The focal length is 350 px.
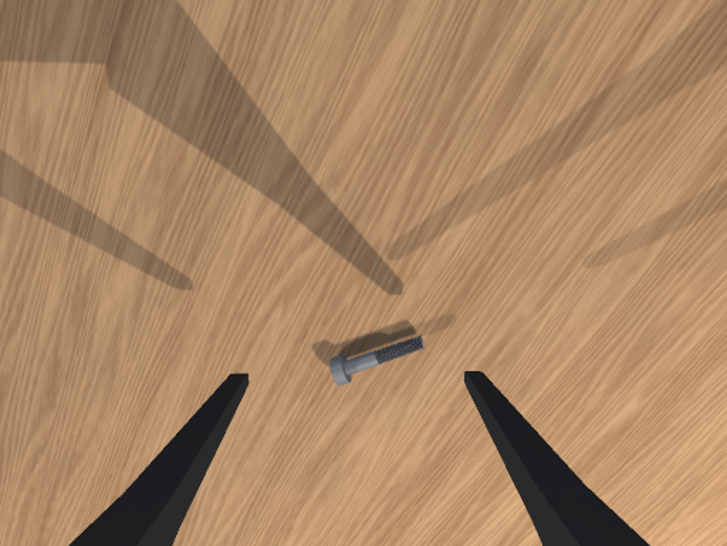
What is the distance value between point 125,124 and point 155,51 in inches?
1.34

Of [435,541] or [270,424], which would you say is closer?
[270,424]

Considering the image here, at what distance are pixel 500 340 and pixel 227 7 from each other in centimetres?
19.9

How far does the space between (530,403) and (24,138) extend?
288 mm

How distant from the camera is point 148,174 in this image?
0.163m

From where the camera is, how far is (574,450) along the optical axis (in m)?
0.210

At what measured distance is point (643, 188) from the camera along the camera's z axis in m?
0.162

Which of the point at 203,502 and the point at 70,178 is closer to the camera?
the point at 70,178

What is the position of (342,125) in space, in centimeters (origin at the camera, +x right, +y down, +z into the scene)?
(-0.9, -6.6, 15.6)

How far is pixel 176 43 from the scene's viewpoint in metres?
0.146

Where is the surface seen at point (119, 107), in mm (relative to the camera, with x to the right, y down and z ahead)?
(-108, -73, 154)

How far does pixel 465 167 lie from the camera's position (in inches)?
6.31

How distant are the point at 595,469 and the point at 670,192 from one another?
167 millimetres

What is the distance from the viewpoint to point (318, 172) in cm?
16.2

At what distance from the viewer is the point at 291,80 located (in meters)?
0.150

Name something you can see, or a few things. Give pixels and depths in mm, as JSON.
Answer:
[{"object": "bolt", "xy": [372, 359], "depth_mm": 180}]

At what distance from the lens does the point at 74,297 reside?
18.3cm

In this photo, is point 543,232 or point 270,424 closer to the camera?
point 543,232
